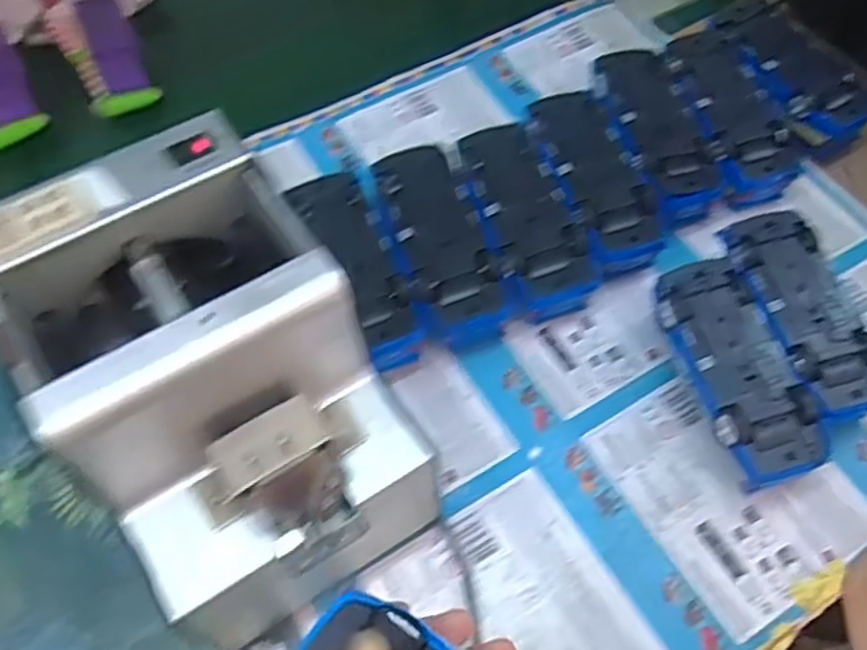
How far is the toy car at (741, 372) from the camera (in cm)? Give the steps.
Edge pixels: (683, 265), (796, 475)
True span ≈ 13.1 cm
Apparent span = √((796 − 683)² + (475 − 265)²) = 238 px
Focal length ≈ 780 px
Distance from the camera = focal length × true span ÷ apparent span = 780 × 13.1 ÷ 238 = 42.9 cm
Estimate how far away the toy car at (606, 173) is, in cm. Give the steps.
Edge pixels: (555, 95), (645, 266)
True span ≈ 12.3 cm
Apparent span = √((645 − 555)² + (266 − 95)²) = 193 px
Distance from the camera = focal length × true span ÷ apparent span = 780 × 12.3 ÷ 193 = 49.7 cm
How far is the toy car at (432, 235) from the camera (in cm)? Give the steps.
Edge pixels: (407, 149), (477, 344)
True span ≈ 12.5 cm
Apparent span = √((477 − 407)² + (344 − 149)²) = 207 px
Distance from the camera = focal length × true span ÷ apparent span = 780 × 12.5 ÷ 207 = 47.1 cm
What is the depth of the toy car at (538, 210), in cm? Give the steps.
Edge pixels: (489, 128), (569, 312)
True span ≈ 12.3 cm
Apparent span = √((569 − 489)² + (312 − 128)²) = 201 px
Distance from the camera = focal length × true span ÷ apparent span = 780 × 12.3 ÷ 201 = 47.7 cm
